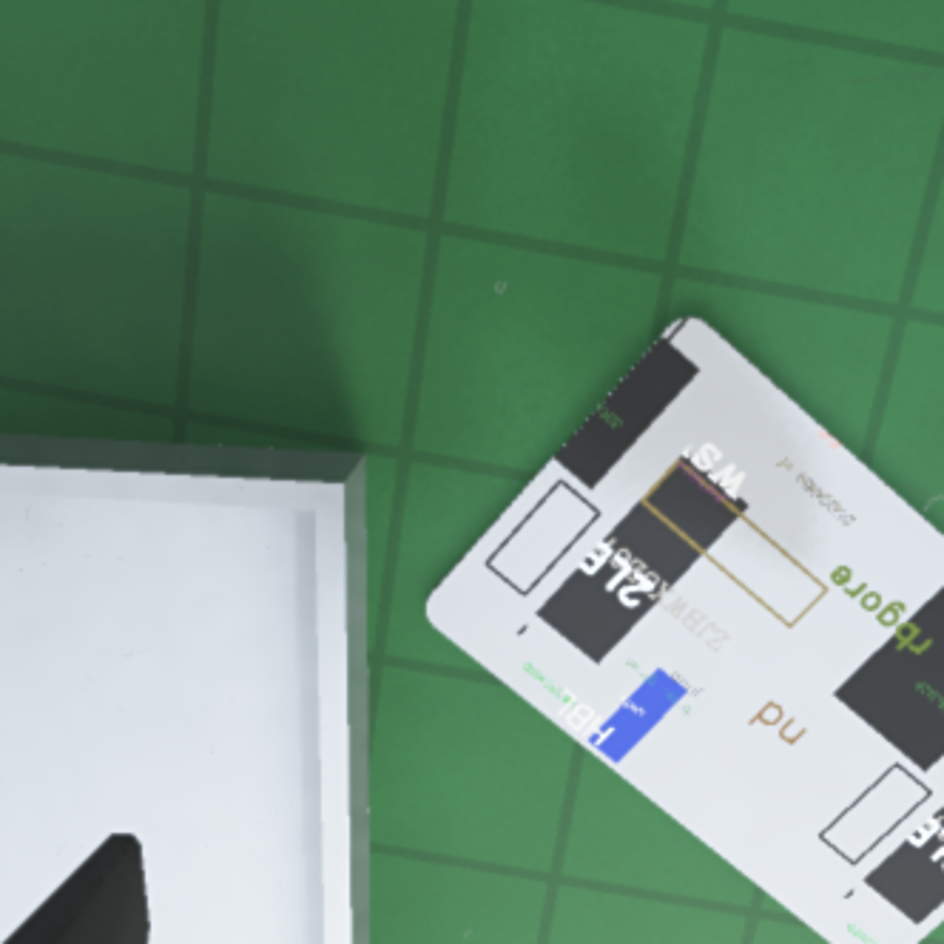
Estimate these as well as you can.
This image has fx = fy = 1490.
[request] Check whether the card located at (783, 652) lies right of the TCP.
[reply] yes
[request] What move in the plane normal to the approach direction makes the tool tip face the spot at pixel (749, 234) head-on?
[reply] 17mm to the right; 54mm up
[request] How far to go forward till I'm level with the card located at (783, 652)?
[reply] 59mm
